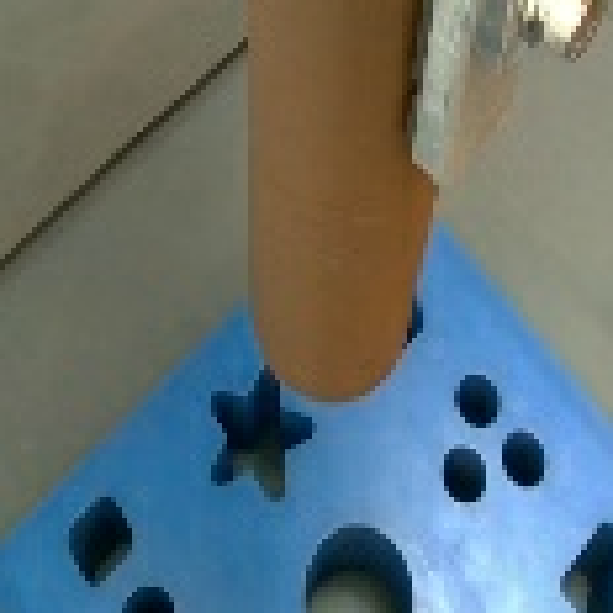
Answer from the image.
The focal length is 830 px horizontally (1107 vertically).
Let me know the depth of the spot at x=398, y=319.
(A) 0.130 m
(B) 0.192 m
(B) 0.192 m
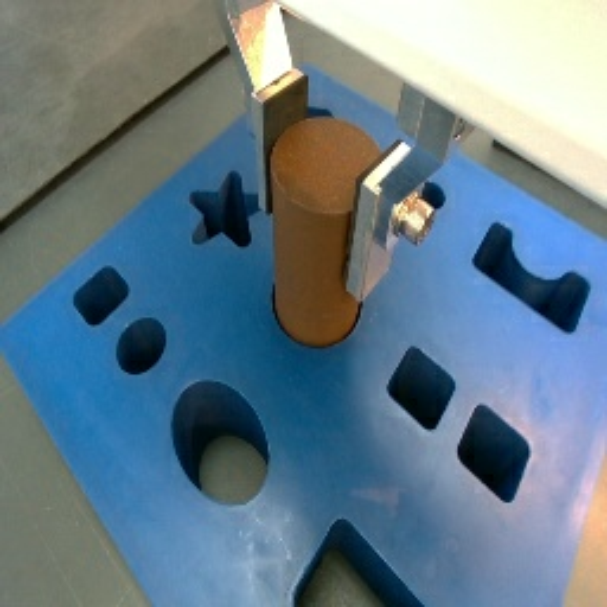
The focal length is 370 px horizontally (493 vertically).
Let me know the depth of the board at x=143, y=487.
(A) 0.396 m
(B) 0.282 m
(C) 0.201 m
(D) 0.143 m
(D) 0.143 m
